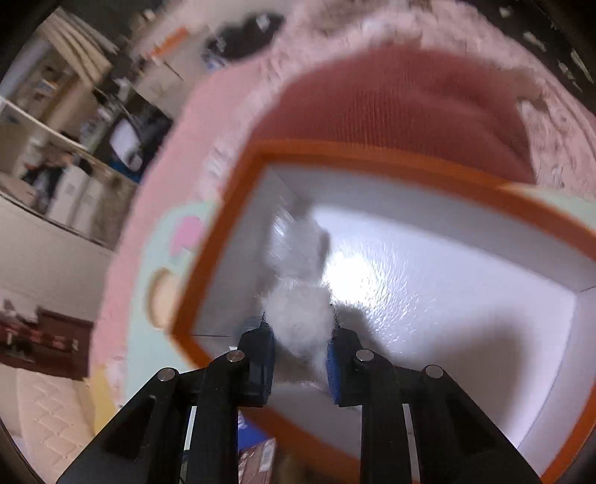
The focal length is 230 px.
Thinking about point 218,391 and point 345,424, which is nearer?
point 218,391

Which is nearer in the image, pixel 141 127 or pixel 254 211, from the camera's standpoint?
pixel 254 211

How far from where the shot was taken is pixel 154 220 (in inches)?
24.05

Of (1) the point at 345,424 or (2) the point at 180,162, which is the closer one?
(1) the point at 345,424

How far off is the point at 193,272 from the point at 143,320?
0.684 ft

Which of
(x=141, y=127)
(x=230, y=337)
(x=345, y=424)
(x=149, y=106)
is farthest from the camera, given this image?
(x=141, y=127)

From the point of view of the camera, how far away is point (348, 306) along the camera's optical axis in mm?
150

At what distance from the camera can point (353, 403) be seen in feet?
0.207

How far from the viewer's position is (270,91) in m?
0.508

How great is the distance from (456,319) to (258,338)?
11.9cm

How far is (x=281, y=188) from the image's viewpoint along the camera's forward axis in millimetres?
169

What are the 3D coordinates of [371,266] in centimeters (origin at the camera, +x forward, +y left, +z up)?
(15.2, -5.0, -0.9)

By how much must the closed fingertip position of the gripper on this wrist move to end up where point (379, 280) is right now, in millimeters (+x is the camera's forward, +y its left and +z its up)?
(17, -53, 18)

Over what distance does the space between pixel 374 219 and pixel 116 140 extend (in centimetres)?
186.2

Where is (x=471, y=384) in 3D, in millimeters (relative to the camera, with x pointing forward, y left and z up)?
(95, -109, -82)

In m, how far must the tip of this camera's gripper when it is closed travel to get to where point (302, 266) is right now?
0.050

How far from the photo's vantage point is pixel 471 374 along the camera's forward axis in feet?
0.320

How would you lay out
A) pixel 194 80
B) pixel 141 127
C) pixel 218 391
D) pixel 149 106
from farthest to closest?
pixel 141 127 > pixel 149 106 > pixel 194 80 > pixel 218 391

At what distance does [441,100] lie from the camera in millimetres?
144

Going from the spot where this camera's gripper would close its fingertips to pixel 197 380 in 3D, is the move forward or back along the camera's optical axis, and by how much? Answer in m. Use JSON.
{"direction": "back", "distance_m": 0.060}

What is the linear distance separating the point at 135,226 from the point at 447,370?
90.5 cm

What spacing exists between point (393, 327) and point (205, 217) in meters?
0.224

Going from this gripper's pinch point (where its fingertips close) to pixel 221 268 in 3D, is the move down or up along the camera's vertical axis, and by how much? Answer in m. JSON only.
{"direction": "up", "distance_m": 0.026}

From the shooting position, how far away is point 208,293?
0.469ft

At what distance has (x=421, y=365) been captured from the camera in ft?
0.380

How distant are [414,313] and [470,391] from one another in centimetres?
7.0

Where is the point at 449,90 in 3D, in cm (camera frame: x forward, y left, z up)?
(14.1, -14.4, 15.5)
